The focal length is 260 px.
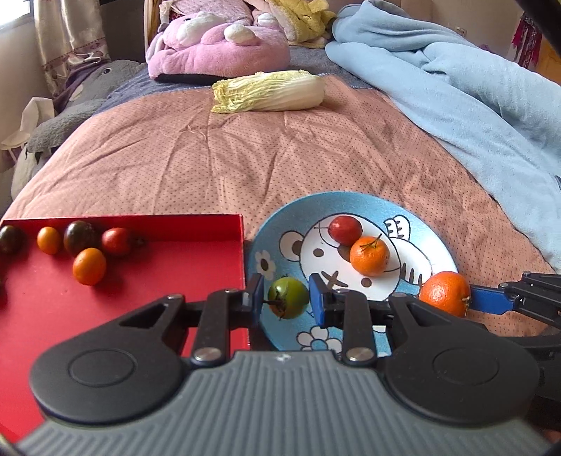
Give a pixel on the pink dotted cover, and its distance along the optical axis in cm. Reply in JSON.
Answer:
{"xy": [210, 158], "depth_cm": 34.2}

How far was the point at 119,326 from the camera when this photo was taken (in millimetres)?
65

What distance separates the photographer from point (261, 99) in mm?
433

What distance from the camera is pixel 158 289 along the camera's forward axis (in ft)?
0.666

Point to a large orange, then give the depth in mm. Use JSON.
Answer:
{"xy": [445, 293], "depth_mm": 138}

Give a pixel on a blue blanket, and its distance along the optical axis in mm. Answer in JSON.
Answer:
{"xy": [473, 88], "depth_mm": 396}

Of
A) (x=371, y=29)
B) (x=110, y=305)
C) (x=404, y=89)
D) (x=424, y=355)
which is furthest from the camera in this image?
(x=371, y=29)

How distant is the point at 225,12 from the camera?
0.885m

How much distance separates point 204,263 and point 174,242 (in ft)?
0.138

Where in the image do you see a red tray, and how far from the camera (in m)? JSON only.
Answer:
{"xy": [175, 267], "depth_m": 0.222}

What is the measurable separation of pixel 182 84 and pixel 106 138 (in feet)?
0.830

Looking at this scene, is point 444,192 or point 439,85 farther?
point 439,85

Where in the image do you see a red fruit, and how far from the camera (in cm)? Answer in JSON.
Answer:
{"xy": [345, 230], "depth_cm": 24.8}

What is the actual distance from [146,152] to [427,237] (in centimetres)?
39.4

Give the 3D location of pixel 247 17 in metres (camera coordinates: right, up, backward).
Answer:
(-0.169, 0.918, -0.936)

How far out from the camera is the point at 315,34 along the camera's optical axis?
3.266 ft

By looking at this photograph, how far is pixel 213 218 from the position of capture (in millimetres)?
234

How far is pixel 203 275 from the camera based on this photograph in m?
0.220

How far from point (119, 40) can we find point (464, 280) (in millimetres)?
1706

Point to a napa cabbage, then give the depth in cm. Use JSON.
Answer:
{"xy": [268, 91], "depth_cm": 42.6}

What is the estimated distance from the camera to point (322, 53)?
3.111 feet

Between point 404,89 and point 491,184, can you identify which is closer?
point 491,184

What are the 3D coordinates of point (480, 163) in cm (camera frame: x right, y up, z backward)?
(32.3, 8.6, -33.2)
